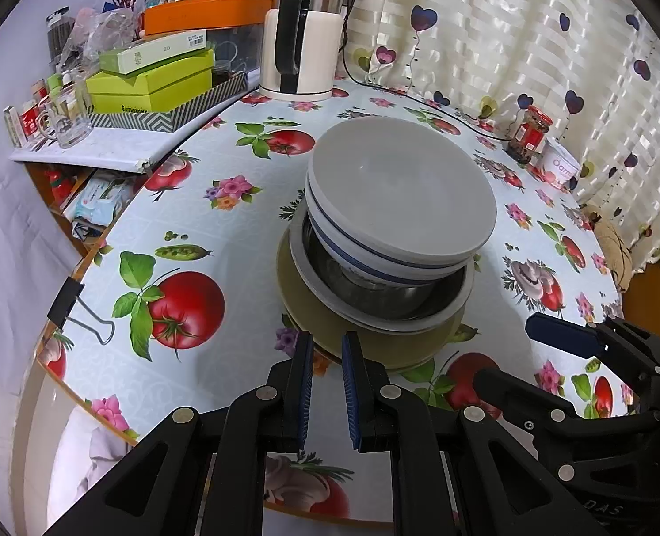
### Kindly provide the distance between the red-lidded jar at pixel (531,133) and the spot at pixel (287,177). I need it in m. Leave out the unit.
0.522

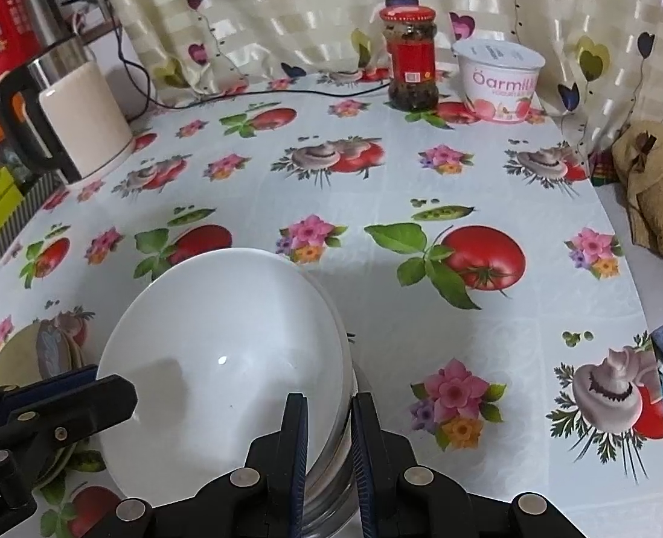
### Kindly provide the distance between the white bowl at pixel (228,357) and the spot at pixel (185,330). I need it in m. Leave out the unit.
0.024

